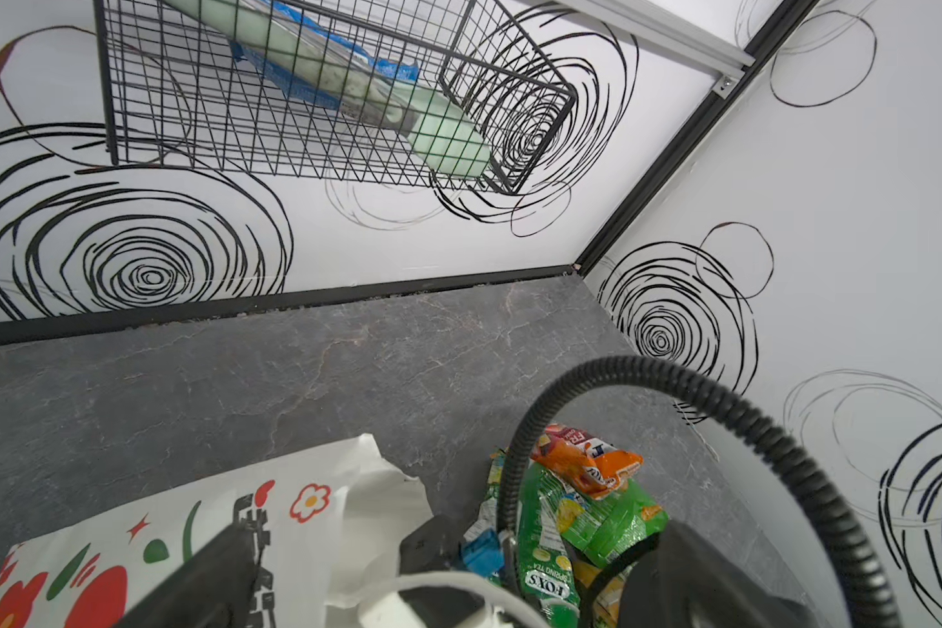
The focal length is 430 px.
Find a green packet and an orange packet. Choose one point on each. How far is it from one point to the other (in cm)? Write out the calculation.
Green packet: at (602, 525), depth: about 49.8 cm
Orange packet: at (599, 469), depth: about 48.6 cm
Difference across the image: about 6.6 cm
Depth difference = 49.8 - 48.6 = 1.2 cm
Total distance = sqrt(difference across the image^2 + depth difference^2) = sqrt(6.6^2 + 1.2^2) = 6.7 cm
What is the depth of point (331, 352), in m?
0.541
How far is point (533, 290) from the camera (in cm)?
79.7
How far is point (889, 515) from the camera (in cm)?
59.1
